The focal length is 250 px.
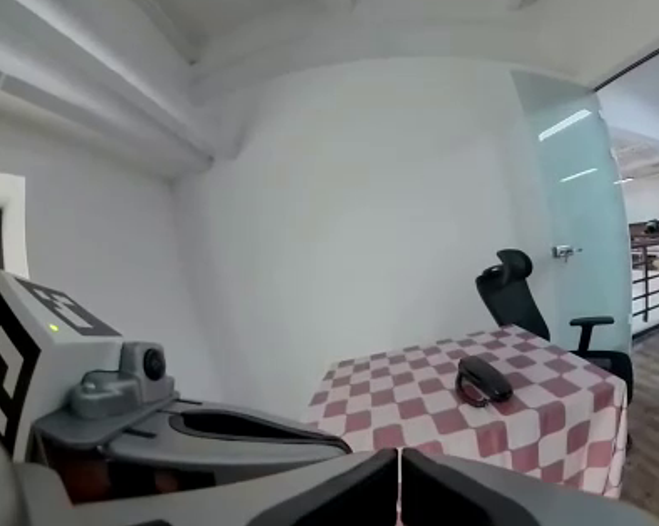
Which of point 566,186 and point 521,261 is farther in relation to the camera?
point 566,186

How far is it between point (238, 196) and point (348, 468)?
1744mm

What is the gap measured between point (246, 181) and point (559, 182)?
2.065m

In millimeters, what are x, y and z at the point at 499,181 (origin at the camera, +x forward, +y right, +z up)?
(1400, 1041, 584)

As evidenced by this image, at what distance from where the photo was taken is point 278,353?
5.200 feet

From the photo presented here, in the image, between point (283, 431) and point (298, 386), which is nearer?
point (283, 431)

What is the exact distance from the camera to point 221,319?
5.406 ft

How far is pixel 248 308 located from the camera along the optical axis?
1.620 m

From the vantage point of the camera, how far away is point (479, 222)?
4.647ft

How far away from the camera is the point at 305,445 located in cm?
9.6

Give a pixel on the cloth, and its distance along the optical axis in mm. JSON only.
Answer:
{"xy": [539, 416], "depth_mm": 315}

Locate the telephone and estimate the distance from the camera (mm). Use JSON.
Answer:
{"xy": [484, 379], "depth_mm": 450}

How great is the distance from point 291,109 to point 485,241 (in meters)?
1.482

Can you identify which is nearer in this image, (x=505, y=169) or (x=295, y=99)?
(x=505, y=169)

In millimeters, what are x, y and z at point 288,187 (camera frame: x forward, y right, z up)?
(1596, -253, 455)

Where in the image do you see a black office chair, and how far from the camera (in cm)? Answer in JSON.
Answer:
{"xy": [524, 296], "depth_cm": 107.9}

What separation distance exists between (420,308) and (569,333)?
115.0cm

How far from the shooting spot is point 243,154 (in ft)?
5.403

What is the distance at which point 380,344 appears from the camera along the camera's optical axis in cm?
148.2

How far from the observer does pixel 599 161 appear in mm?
1241
